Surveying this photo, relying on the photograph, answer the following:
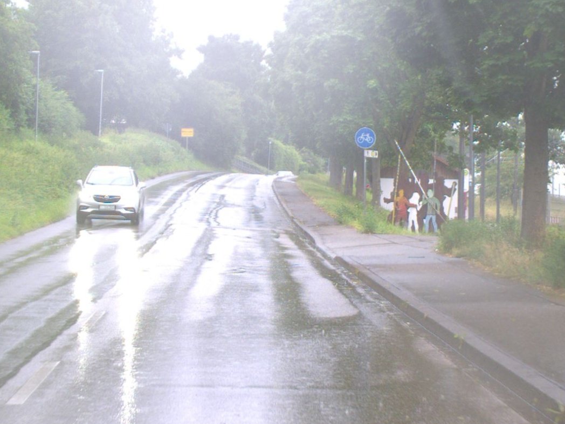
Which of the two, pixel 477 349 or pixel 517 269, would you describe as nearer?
pixel 477 349

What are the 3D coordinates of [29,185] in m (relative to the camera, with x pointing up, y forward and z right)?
(0.76, 53.73, -7.38)

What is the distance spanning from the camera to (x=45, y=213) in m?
49.0

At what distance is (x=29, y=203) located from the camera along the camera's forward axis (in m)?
48.9

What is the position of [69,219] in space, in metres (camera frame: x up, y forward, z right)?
(-0.21, 51.89, -6.00)

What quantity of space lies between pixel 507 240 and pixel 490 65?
5.43 m

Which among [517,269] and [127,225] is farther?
[127,225]

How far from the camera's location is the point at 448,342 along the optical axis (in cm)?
1794

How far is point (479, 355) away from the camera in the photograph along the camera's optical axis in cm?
1648

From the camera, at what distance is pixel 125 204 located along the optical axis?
52586 millimetres

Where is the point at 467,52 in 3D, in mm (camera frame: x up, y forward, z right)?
(2677, 31310, 3130)

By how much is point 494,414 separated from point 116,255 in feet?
134

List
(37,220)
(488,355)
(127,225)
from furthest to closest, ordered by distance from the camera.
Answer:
(127,225) > (37,220) > (488,355)

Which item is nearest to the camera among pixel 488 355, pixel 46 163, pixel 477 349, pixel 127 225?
pixel 488 355

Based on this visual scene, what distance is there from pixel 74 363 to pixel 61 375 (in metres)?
0.79

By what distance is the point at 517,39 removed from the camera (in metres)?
29.8

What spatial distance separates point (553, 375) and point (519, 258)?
14358 mm

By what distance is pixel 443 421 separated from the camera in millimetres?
11878

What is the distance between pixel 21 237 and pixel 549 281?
18714 mm

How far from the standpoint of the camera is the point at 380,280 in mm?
27820

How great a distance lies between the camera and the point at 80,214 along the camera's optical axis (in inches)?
2167

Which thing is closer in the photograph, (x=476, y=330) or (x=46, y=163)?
(x=476, y=330)

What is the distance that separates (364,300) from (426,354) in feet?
24.7
